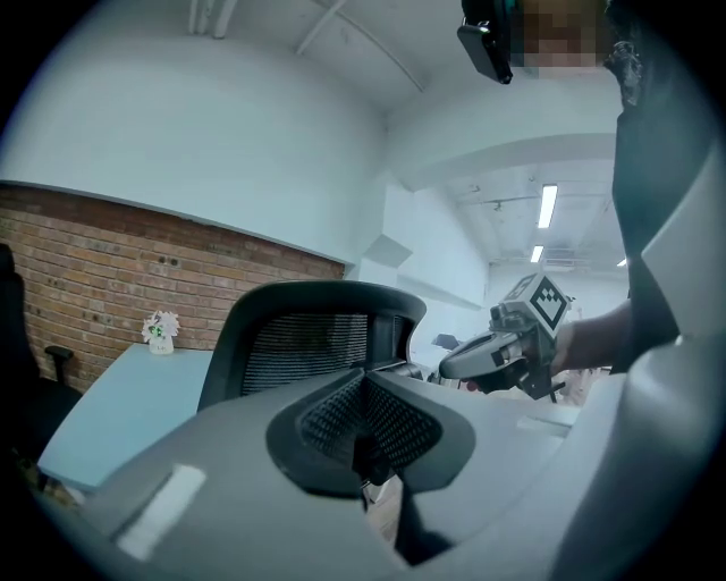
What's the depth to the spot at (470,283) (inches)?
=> 111.9 in.
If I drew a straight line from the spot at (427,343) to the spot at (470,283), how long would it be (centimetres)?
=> 160.0 cm.
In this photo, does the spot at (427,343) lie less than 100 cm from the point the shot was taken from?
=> No.
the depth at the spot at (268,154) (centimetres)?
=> 76.0 cm.
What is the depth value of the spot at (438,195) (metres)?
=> 2.045 m.
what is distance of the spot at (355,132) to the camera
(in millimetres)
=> 1153 mm.
